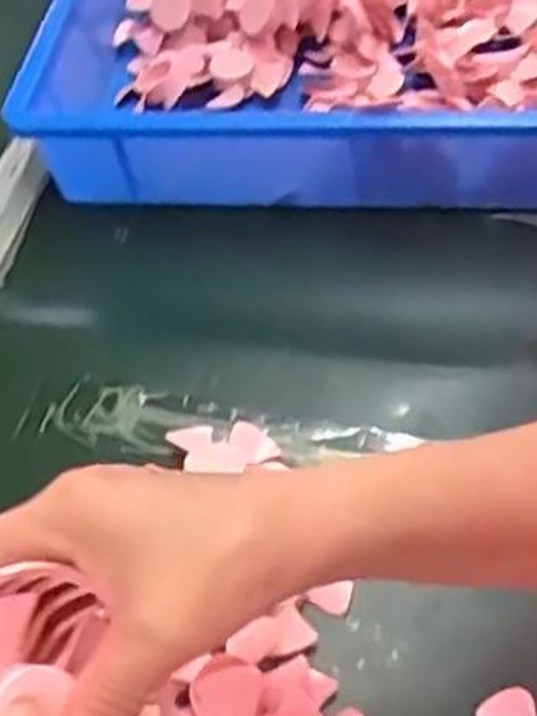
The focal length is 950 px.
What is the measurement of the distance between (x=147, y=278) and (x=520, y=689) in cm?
32.3

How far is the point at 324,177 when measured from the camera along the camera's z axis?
59.3 centimetres

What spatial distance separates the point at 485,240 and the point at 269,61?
208 mm

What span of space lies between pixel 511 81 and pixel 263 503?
42.1 centimetres

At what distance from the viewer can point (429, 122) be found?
1.783ft

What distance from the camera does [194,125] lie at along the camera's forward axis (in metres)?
0.57

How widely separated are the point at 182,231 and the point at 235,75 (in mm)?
119

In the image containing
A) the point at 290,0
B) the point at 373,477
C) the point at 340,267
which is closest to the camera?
the point at 373,477

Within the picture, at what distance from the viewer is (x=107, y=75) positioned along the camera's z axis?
2.315 ft

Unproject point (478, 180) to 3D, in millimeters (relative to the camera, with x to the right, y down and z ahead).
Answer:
(127, -107, 579)

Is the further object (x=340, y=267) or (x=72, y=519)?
(x=340, y=267)

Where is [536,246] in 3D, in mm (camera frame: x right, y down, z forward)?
(166, -69, 588)

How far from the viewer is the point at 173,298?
581mm

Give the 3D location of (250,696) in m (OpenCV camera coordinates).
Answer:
(-0.008, 0.149, 0.413)

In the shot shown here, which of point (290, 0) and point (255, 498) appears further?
point (290, 0)

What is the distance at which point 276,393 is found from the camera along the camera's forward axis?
0.53 meters

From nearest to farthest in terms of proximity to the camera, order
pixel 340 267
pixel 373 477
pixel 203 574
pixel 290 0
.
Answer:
pixel 203 574 < pixel 373 477 < pixel 340 267 < pixel 290 0

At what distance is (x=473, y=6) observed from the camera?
0.69 m

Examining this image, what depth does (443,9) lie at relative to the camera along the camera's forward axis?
2.243 ft

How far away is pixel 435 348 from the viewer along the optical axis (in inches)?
21.26

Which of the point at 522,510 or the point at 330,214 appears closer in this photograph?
the point at 522,510

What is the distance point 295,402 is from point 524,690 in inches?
7.75

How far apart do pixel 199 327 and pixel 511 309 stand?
7.26 inches
